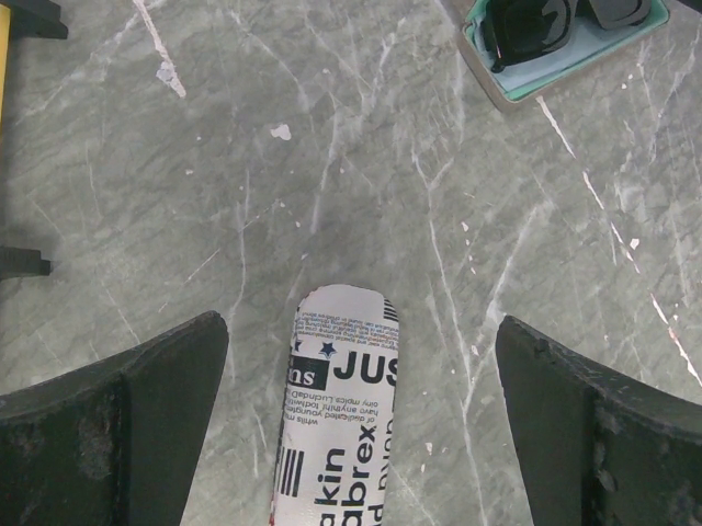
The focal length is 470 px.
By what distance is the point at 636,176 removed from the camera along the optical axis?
0.338m

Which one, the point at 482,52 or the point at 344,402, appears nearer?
the point at 344,402

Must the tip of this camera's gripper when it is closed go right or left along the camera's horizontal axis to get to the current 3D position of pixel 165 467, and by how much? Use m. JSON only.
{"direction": "left", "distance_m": 0.045}

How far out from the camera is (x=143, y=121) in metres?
0.304

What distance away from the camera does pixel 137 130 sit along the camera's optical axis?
30.3cm

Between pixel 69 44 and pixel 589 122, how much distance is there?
35.7cm

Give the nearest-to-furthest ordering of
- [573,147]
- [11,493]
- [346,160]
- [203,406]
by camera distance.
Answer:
[11,493], [203,406], [346,160], [573,147]

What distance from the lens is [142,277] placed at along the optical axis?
29.0 centimetres

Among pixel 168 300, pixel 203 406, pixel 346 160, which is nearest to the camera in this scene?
pixel 203 406

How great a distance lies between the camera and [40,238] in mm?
287

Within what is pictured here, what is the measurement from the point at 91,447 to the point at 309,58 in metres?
0.295

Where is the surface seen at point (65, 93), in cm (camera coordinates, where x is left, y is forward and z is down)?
(17.6, 30.1, -10.5)

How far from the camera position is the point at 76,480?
7.8cm

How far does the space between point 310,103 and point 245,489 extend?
0.803 feet

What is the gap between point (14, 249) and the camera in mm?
258

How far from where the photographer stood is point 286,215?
0.305 m

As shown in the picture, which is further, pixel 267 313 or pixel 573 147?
pixel 573 147

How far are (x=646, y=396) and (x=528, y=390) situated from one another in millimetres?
36

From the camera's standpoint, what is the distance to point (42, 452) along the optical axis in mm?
70

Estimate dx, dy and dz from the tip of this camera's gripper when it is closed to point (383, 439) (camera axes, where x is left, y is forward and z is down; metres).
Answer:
(-0.016, 0.113, 0.080)

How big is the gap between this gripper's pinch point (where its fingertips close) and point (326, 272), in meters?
0.155

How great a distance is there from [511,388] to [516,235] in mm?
211

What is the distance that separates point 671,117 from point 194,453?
1.308 ft

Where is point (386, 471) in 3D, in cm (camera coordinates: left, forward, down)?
(-2.0, 26.2, 11.7)

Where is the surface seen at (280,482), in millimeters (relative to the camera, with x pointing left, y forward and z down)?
(37, 250, 116)

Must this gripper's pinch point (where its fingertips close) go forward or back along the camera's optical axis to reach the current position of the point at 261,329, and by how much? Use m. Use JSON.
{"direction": "forward", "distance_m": 0.144}

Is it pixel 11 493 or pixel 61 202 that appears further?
pixel 61 202
